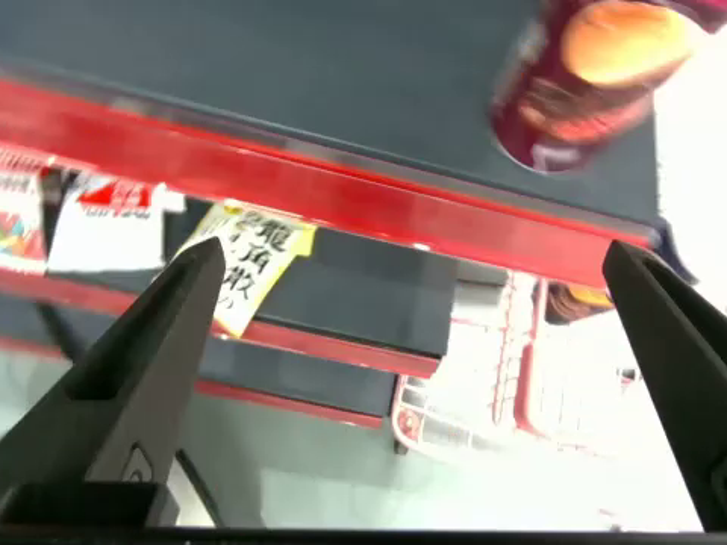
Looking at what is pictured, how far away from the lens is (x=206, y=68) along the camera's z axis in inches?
9.74

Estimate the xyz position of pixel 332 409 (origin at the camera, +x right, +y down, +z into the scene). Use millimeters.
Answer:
(-61, 274, 989)

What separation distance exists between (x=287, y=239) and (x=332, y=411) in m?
0.478

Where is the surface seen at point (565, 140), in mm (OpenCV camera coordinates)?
(92, -60, 223)

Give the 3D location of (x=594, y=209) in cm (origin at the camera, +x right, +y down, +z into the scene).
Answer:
(11.6, -3.1, 24.7)

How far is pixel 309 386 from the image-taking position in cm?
98.5

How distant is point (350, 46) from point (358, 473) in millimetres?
963

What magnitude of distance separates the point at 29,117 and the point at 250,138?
4.30 inches

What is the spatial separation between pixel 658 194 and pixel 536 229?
0.066 m

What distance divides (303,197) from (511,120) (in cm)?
10.9

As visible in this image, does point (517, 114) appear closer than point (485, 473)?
Yes

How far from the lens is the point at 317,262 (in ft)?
2.164

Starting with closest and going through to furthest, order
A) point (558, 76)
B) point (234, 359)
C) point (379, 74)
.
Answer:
point (558, 76) → point (379, 74) → point (234, 359)

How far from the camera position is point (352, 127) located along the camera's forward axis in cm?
24.5

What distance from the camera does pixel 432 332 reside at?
0.648 metres

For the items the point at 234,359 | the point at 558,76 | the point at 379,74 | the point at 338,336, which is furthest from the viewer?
the point at 234,359

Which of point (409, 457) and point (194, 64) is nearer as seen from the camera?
point (194, 64)

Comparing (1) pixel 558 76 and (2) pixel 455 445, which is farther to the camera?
(2) pixel 455 445

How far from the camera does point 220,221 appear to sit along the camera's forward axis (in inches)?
25.07

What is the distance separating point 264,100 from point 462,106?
102 millimetres

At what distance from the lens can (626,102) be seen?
0.195 meters

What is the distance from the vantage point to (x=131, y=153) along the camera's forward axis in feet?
0.828

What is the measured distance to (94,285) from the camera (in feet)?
2.024
